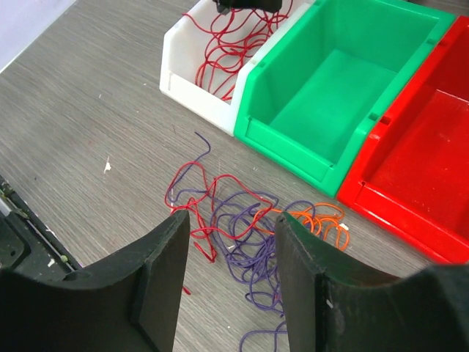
Should a centred tool travel towards or away from the left side of the frame to grab the green bin located at (332, 75)?
(A) away from
(B) towards
Answer: (A) away from
For the shortest reach from an image edge to the green bin located at (332, 75), should the arm enter from the right or left edge?
(A) left
(B) right
Answer: (B) right
